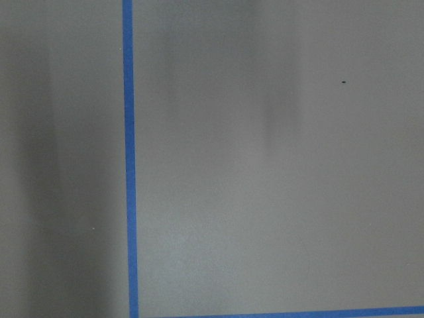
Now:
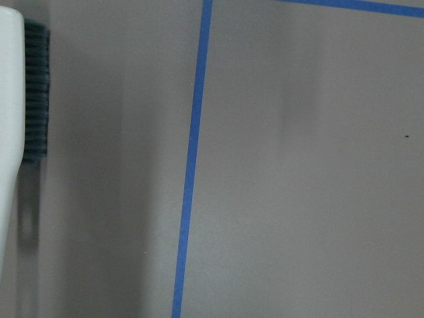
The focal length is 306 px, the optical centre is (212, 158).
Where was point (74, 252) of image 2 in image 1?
[20, 237]
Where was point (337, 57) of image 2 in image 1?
[266, 9]
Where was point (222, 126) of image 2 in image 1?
[157, 90]
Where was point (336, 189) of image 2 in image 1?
[280, 142]
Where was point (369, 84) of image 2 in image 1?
[301, 33]
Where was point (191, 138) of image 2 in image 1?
[127, 106]
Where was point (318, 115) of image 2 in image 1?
[254, 69]
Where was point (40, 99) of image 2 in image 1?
out of view
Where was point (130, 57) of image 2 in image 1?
[54, 27]
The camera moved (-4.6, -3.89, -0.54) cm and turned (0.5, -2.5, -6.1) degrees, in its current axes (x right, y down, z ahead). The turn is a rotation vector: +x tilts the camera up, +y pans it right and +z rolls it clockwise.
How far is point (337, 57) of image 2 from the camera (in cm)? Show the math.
Same point in image 1: (266, 9)
Lens distortion: small
Corrected for the turn = (266, 9) rotated by (-0.5, 2.5, 6.1) degrees = (295, 18)
Shift in x = 295 − 337 = -42 px
Pixels from centre = 295 − 212 = 83 px
Depth = (focal length × move right − pixels from centre × move ahead) ÷ shift = (306 × (-4.6) − 83 × (-0.54)) ÷ (-42) = (-1407.6 − (-44.82)) ÷ (-42) = -1362.78 ÷ (-42) = 32.4 cm
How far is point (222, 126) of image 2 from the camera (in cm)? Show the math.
Same point in image 1: (157, 90)
Lens distortion: small
Corrected for the turn = (157, 90) rotated by (-0.5, 2.5, 6.1) degrees = (178, 89)
Shift in x = 178 − 222 = -44 px
Pixels from centre = 178 − 212 = -34 px
Depth = (focal length × move right − pixels from centre × move ahead) ÷ shift = (306 × (-4.6) − (-34) × (-0.54)) ÷ (-44) = (-1407.6 − 18.36) ÷ (-44) = -1425.96 ÷ (-44) = 32.4 cm
